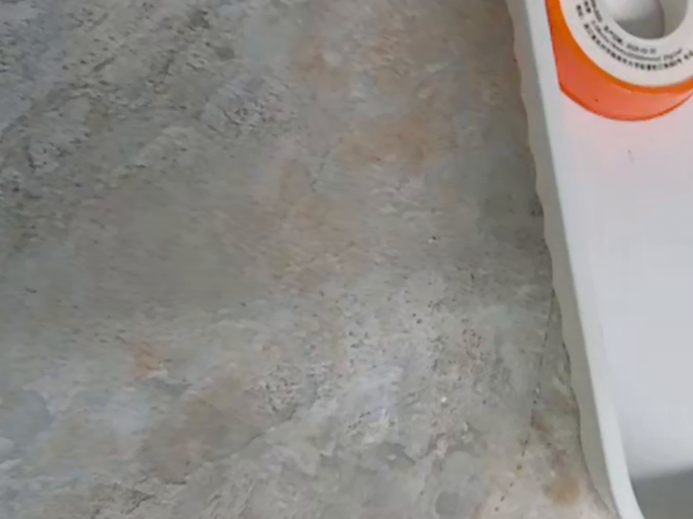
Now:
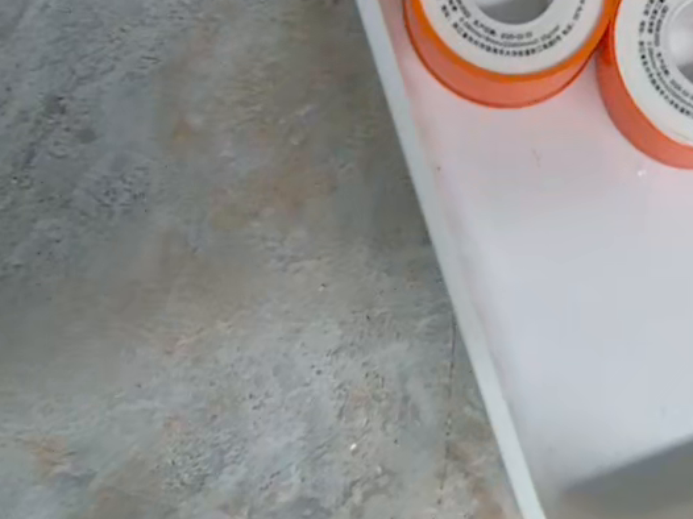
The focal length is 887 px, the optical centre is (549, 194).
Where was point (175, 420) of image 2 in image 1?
[275, 345]
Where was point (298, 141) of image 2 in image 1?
[426, 96]
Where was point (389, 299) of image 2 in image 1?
[494, 262]
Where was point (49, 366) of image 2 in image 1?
[158, 271]
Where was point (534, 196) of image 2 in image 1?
[641, 188]
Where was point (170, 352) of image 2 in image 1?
[279, 277]
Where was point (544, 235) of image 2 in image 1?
[647, 226]
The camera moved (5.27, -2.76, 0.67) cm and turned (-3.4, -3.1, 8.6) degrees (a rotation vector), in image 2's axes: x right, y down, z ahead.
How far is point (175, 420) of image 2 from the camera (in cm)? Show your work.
Same point in image 1: (275, 345)
Lens distortion: small, but non-square pixels can throw off triangulation
Depth ≈ 27.9 cm
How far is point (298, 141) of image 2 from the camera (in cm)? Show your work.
Same point in image 1: (426, 96)
Lens distortion: small
Corrected for the turn = (426, 96) rotated by (3.4, 3.1, -8.6) degrees = (456, 59)
Disparity in x = 456 - 298 = 158 px
Pixels from centre = 456 - 549 = -93 px
Depth = (focal length · move right - pixels from centre · move ahead) / disparity = (887 · 5.27 - (-93) · 0.67) / 158 = (4674.49 - (-62.31)) / 158 = 4736.8 / 158 = 30.0 cm
